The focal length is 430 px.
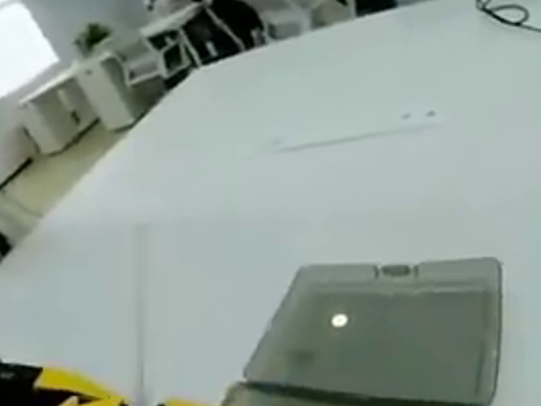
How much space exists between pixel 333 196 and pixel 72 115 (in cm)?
479.8

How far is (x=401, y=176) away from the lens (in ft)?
1.48

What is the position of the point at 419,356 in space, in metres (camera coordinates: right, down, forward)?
(0.100, 0.093, 0.252)

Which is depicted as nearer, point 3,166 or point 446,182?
point 446,182

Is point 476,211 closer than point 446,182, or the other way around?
point 476,211

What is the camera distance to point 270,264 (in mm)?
419

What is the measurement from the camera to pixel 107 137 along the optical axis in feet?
13.34

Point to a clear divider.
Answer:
[141, 292]

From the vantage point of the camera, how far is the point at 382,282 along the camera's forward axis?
31.5 centimetres

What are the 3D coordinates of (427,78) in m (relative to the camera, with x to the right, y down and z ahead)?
(0.248, -0.182, 0.609)

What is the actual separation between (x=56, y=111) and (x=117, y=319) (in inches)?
184.11

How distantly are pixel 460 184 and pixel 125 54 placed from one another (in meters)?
3.64

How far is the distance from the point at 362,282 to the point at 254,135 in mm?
417

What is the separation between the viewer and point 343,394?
0.23m

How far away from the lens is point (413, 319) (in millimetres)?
279

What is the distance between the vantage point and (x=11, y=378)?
0.14 meters

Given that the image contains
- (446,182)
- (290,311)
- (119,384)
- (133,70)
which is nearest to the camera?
(290,311)

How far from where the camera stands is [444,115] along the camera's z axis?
1.680 feet
